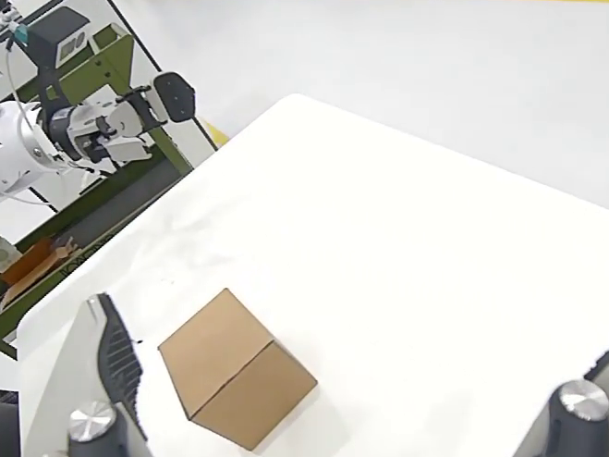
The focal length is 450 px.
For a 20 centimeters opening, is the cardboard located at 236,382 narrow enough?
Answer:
Yes.
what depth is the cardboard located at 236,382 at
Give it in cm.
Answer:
About 33 centimeters.
